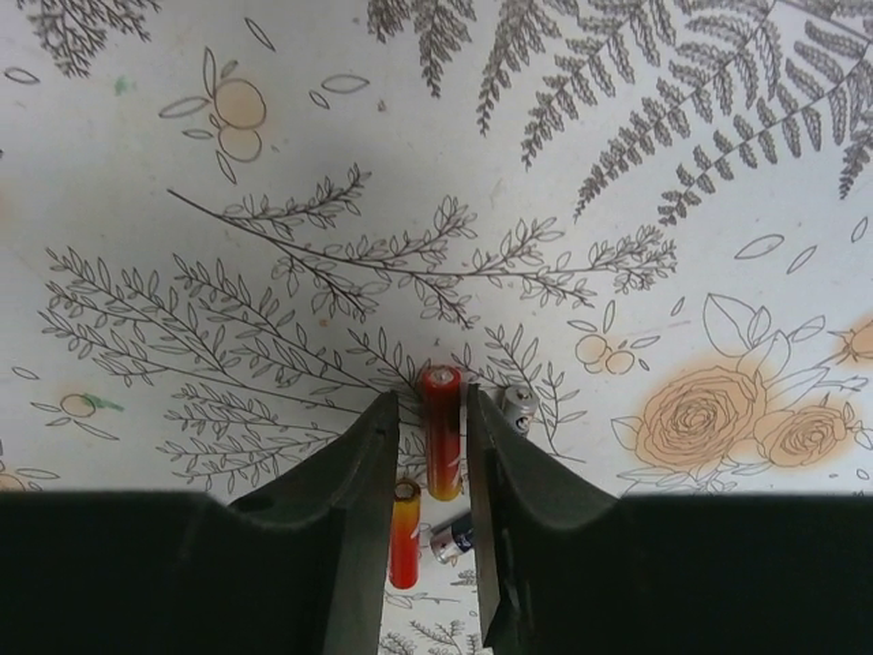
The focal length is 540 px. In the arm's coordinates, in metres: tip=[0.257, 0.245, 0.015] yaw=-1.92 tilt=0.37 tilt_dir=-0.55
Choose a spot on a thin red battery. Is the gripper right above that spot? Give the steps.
Thin red battery: at (441, 381)
Where the gripper would land: (432, 402)
Gap right in the image ~ 0.002 m
Gap up in the image ~ 0.006 m
Image right, in the arm's axes = (cos(yaw), sin(yaw)) = (cos(-1.92), sin(-1.92)) = (-0.342, -0.940)
Image up, in the arm's axes = (-sin(yaw), cos(yaw)) = (0.940, -0.342)
Move = gap right * image right + gap up * image up = 0.002 * (-0.342, -0.940) + 0.006 * (0.940, -0.342) = (0.005, -0.004) m
Target = tip + move = (0.257, 0.245) + (0.005, -0.004) = (0.262, 0.241) m
Length of the move = sqrt(0.005**2 + (-0.004)**2) = 0.006 m
Lined up (within 0.02 m)? 0.006 < 0.02, so yes
